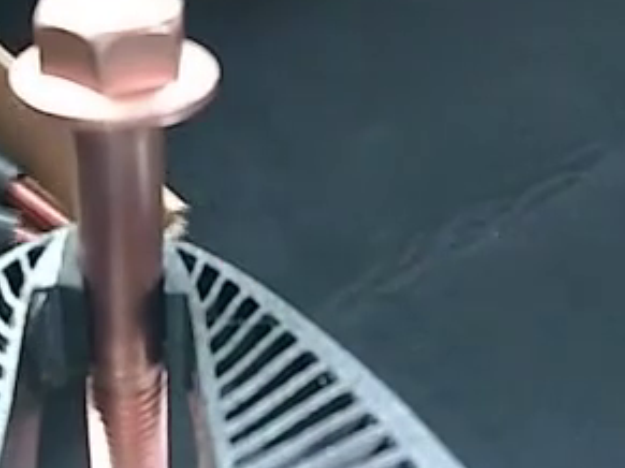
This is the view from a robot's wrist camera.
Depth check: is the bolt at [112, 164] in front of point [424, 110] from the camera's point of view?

Yes.

